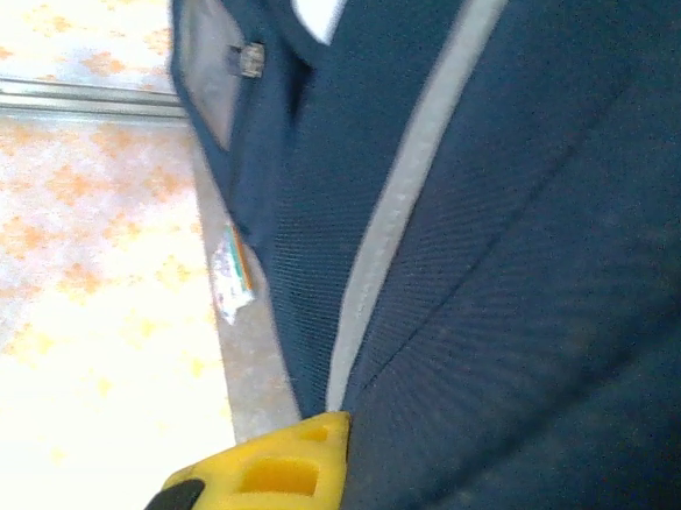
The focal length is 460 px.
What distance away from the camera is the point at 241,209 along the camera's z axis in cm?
24.6

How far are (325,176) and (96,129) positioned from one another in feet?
2.106

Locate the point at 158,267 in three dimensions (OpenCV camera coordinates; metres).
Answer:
(-0.269, 0.018, 0.682)

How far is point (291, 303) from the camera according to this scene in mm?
192

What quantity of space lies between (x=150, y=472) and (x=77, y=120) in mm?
507

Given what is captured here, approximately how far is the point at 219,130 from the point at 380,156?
158 millimetres

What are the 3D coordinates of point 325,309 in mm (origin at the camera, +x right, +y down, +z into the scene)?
(-6, 20, 171)

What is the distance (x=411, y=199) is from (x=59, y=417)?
0.639 metres

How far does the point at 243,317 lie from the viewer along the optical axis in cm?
52.7

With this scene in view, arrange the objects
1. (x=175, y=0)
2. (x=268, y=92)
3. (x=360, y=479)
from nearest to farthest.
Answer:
(x=360, y=479), (x=268, y=92), (x=175, y=0)

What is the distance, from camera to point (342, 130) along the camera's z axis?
146 millimetres

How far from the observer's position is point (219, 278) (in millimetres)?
546

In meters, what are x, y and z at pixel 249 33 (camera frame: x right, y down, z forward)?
(-0.040, -0.099, 0.203)

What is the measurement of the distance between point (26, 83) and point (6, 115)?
5.1cm

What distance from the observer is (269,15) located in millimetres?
185

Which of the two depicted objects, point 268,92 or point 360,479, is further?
point 268,92

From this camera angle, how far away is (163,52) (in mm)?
605

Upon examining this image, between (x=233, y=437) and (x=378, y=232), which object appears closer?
(x=378, y=232)

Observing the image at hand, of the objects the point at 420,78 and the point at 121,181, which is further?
the point at 121,181

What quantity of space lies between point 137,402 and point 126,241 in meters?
0.228

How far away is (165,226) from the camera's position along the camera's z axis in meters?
0.698

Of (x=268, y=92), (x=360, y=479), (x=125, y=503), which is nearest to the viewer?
(x=360, y=479)

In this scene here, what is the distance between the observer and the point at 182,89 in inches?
11.75
